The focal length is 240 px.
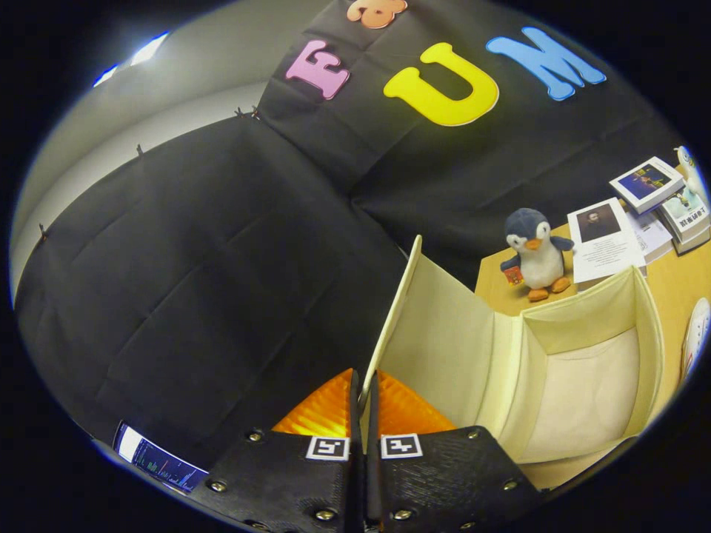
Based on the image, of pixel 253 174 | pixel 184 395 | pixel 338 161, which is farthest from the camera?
pixel 338 161

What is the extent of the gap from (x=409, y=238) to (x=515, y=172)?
0.53 m

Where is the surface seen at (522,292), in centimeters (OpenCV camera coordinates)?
(43.5, 7.2, 52.4)

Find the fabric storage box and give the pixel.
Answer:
[649,333]

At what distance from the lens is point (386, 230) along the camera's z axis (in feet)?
3.34

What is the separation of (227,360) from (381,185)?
2.814 ft

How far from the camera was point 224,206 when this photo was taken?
0.67 meters

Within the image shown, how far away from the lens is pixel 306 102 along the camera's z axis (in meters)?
0.75

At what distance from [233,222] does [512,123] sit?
914 mm

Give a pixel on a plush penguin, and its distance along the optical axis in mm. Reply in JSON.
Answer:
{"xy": [535, 252], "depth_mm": 396}

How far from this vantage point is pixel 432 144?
0.68 m

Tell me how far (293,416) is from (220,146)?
3.310 feet

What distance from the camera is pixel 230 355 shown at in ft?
1.81

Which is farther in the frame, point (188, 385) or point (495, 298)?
point (495, 298)

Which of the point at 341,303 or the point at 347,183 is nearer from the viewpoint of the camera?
the point at 341,303

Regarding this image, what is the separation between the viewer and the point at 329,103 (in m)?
0.72

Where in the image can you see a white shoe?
(695, 333)

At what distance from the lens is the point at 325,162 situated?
92.2cm

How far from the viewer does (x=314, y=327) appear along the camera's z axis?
2.348 ft

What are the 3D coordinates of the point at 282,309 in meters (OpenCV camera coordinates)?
(-0.214, 0.141, 0.678)
